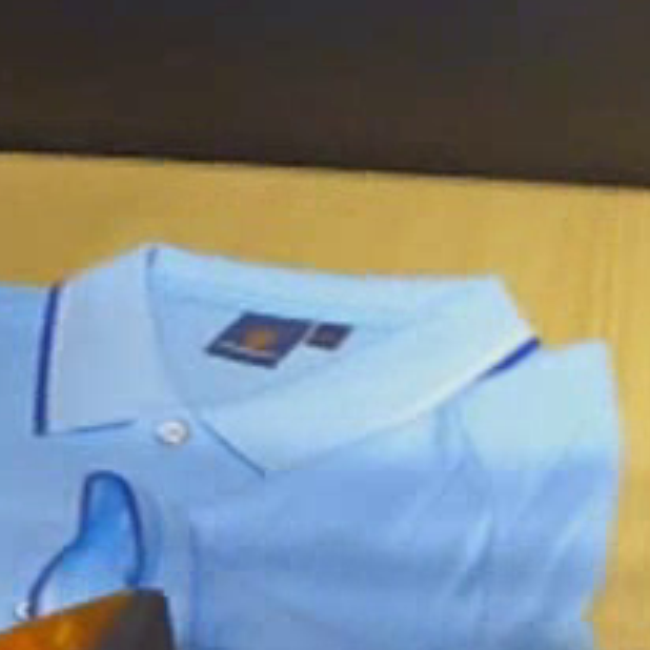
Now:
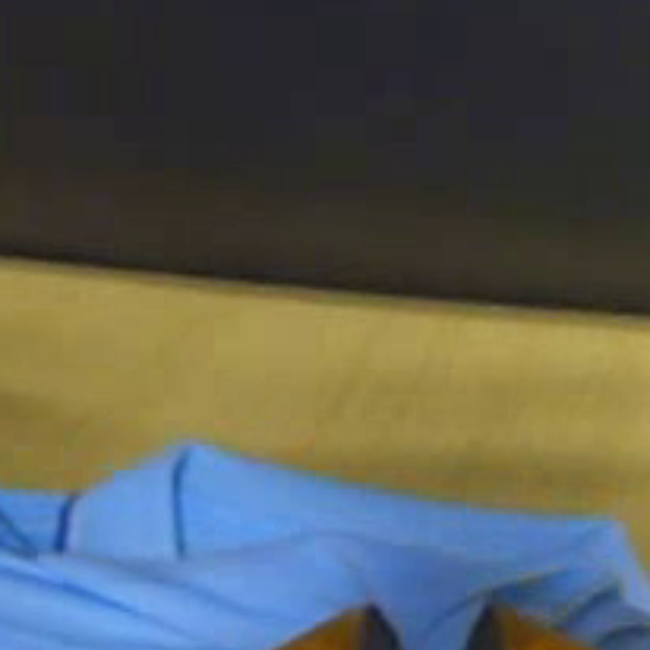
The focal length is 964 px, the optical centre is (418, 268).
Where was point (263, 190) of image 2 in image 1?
[203, 74]
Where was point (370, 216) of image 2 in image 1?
[283, 96]
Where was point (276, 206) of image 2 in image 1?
[210, 89]
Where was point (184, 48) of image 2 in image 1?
out of view
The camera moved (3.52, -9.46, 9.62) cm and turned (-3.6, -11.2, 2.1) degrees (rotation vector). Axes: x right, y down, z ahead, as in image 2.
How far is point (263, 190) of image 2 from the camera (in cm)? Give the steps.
Same point in image 1: (203, 74)
Lens distortion: too large to triangulate
Estimated depth ≈ 33.3 cm
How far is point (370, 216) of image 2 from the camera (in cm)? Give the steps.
Same point in image 1: (283, 96)
Lens distortion: too large to triangulate
Estimated depth ≈ 33.1 cm
